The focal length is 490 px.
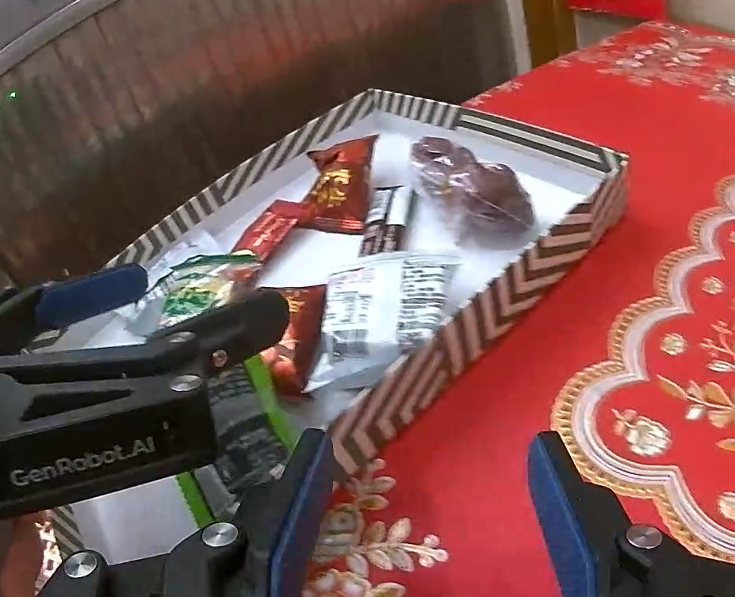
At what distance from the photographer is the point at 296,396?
0.698 ft

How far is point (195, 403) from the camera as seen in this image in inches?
3.75

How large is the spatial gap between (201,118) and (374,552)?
1.477ft

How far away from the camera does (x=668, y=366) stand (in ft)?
0.57

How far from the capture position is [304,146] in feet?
1.18

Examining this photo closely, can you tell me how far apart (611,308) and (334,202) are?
17.3cm

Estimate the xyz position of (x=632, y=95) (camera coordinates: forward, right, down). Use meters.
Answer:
(0.341, 0.216, -0.176)

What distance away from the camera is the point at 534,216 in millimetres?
237

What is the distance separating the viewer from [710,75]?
0.34 meters

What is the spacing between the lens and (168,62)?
41.7 centimetres

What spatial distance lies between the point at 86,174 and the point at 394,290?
377 millimetres

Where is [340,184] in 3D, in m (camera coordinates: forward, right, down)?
(0.295, -0.017, -0.070)

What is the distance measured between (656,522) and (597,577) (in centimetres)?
10.1

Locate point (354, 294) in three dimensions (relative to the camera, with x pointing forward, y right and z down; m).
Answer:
(0.218, -0.006, -0.002)

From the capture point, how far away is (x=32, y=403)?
0.08 metres

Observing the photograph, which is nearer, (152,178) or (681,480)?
(681,480)

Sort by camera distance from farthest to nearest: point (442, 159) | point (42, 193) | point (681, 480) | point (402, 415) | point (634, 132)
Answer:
point (42, 193)
point (634, 132)
point (442, 159)
point (402, 415)
point (681, 480)

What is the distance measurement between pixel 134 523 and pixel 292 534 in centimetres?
16.9

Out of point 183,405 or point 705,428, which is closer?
point 183,405

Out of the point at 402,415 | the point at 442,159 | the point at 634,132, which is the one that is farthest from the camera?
the point at 634,132

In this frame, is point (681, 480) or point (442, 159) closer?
point (681, 480)

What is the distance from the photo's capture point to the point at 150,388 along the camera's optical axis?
96 mm

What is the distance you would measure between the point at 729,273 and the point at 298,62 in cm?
47.4
